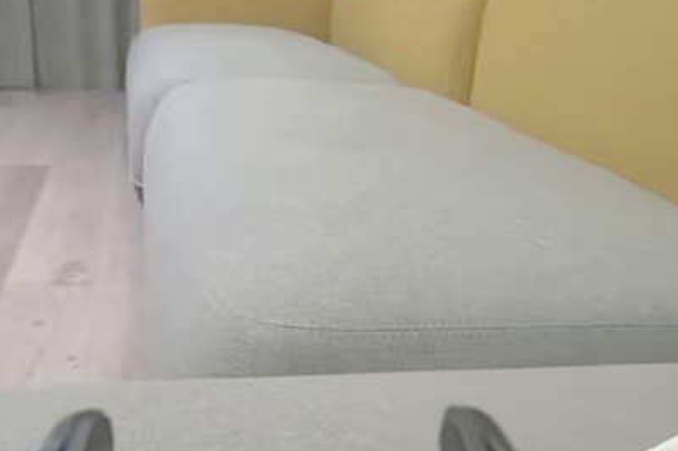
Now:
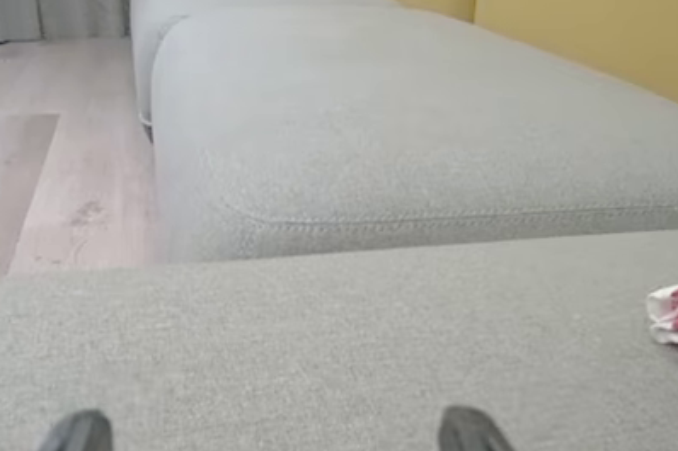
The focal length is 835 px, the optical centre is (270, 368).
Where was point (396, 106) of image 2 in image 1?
[398, 201]
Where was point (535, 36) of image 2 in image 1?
[533, 124]
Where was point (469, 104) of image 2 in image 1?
[474, 203]
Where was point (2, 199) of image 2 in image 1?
out of view
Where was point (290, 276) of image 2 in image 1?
[293, 414]
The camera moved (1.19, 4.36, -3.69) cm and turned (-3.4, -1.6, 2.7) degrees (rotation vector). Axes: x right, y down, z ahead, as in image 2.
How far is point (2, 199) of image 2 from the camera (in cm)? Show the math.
Same point in image 1: out of view, so can't triangulate
Depth ≈ 165.2 cm
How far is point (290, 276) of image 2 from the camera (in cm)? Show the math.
Same point in image 1: (293, 414)
Lens distortion: small
Without the rotation = (293, 414) rotated by (3.4, 1.6, -2.7) degrees = (317, 363)
Shift in y = 363 - 276 = 87 px
Pixels from centre = 363 - 368 = -5 px
Depth = (focal length · move down - pixels from centre · move ahead) / shift = (835 · 4.36 - (-5) · (-3.69)) / 87 = (3640.6 - 18.45) / 87 = 3622.15 / 87 = 41.6 cm
